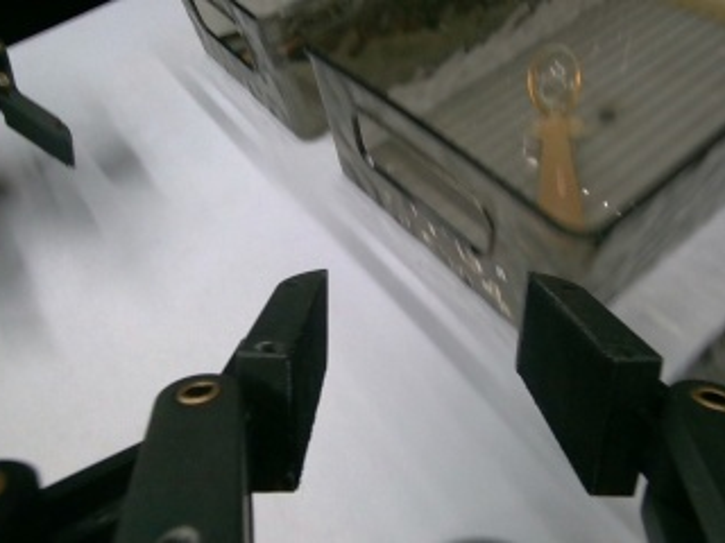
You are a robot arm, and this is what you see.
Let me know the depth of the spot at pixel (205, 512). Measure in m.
0.048
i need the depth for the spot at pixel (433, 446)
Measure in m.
0.182
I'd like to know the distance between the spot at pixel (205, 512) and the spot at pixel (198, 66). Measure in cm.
37.2
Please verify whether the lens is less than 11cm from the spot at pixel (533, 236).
no
